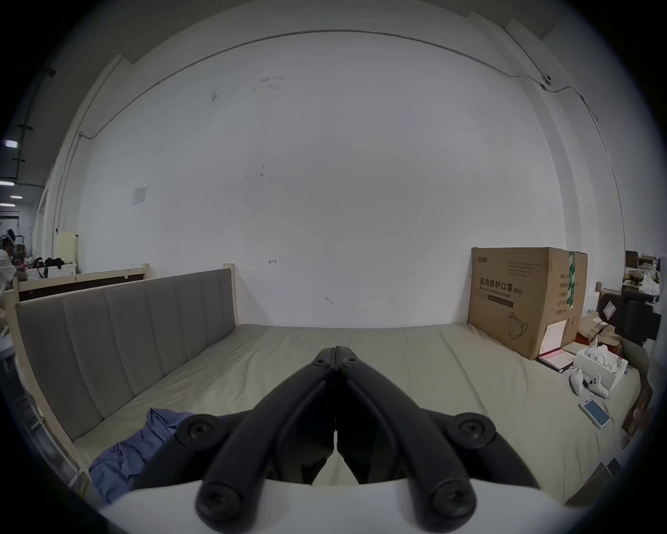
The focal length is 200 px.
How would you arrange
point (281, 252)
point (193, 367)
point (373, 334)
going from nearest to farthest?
point (193, 367), point (373, 334), point (281, 252)

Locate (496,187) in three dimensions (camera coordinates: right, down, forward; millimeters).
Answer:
(1192, -588, 1046)

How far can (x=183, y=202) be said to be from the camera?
3.649ft

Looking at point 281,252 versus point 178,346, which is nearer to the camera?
point 178,346

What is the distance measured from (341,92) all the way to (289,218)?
1.01 m

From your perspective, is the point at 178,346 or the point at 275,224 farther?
the point at 275,224

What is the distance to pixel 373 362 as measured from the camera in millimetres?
725

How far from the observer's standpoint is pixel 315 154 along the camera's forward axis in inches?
42.50

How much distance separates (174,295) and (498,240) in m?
1.87

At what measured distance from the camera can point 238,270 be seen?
3.719ft

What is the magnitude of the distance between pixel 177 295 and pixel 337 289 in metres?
0.82

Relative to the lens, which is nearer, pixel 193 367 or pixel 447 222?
pixel 193 367

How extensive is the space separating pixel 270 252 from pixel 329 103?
3.607 ft

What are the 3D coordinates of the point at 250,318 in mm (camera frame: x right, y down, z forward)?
(-526, 318, 1150)

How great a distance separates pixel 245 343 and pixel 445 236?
1278mm

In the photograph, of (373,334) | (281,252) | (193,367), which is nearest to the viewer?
(193,367)

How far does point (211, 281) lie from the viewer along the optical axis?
86.6 cm

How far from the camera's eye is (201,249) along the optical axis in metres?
1.13

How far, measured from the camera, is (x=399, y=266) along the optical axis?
110.9 cm

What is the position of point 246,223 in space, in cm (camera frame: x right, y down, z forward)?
(-53.1, -27.4, 111.4)

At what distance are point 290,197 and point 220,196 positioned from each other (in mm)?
490

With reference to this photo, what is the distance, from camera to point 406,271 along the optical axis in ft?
3.64

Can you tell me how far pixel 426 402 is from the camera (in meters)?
0.45
